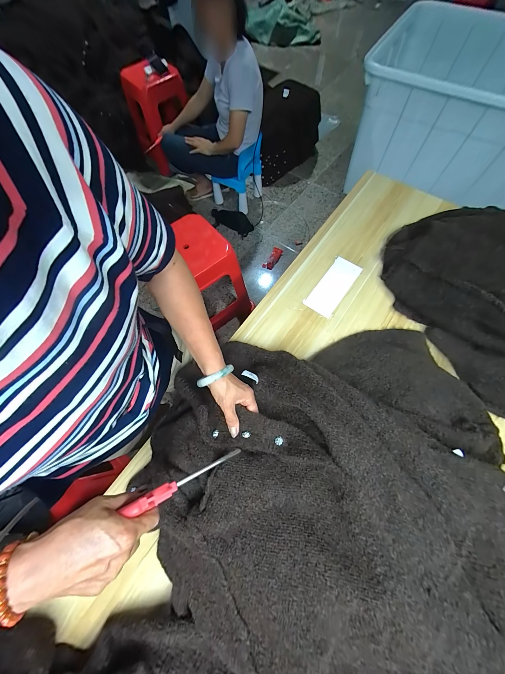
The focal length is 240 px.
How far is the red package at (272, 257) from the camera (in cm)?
156.5
